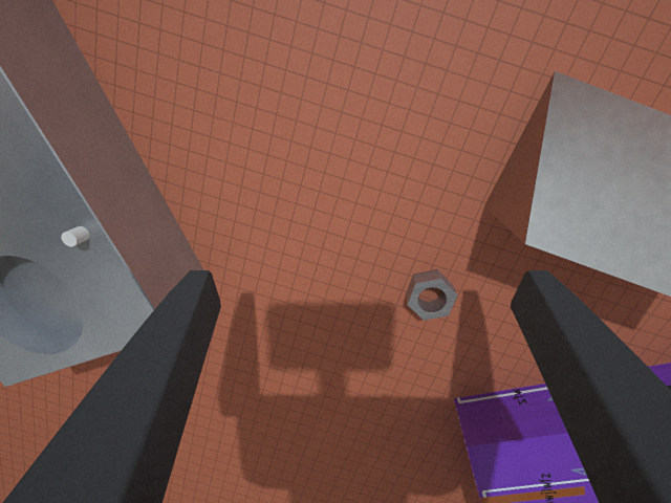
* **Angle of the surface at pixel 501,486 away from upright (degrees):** 90 deg
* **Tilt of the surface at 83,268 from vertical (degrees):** 90 deg
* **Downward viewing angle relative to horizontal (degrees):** 67 deg
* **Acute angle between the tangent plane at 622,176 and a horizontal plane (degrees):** 40 deg
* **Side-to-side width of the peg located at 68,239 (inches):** 0.2 in
